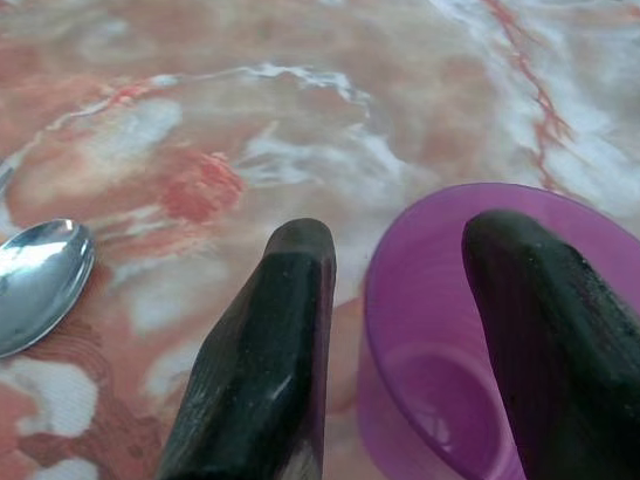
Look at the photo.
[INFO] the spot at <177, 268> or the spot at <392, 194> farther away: the spot at <392, 194>
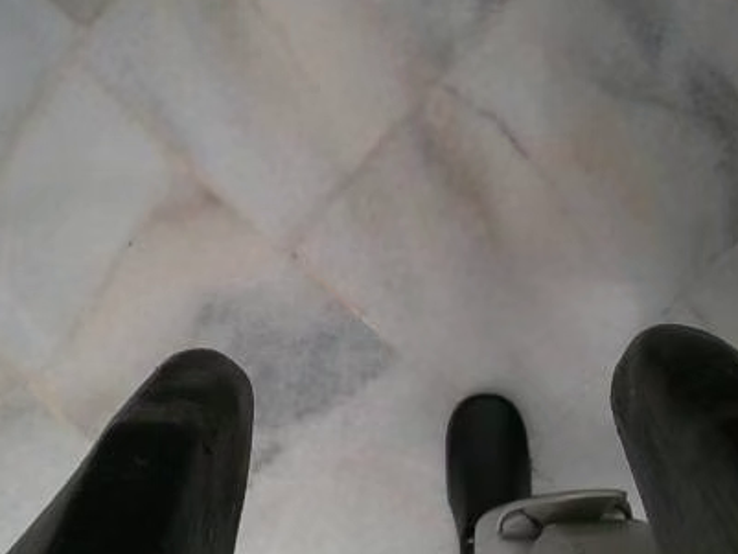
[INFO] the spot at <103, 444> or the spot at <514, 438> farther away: the spot at <514, 438>
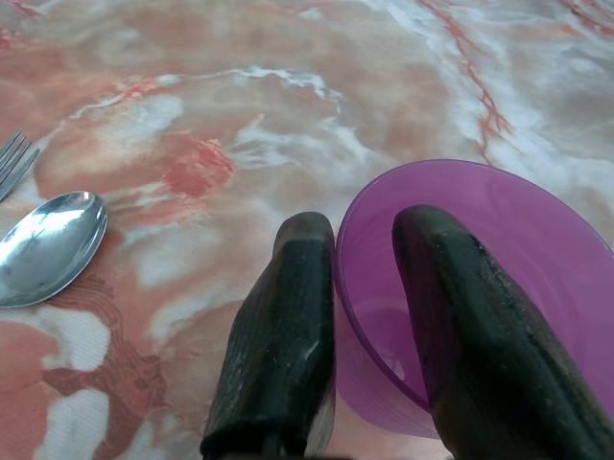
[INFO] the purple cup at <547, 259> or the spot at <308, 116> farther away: the spot at <308, 116>
